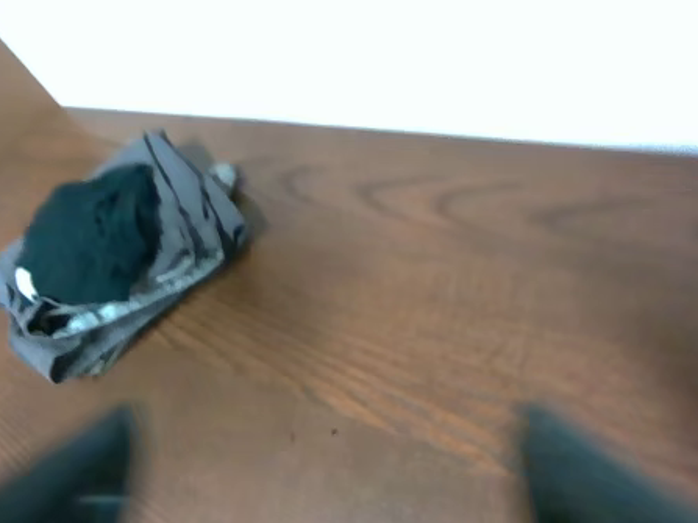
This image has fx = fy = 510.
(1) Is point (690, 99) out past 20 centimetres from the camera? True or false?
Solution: True
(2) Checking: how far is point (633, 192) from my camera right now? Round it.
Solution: 49 centimetres
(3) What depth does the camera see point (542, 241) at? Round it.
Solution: 49 centimetres
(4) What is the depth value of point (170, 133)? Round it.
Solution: 78 centimetres
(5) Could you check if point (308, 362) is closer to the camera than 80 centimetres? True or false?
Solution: True
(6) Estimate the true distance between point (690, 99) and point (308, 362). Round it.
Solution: 42 centimetres
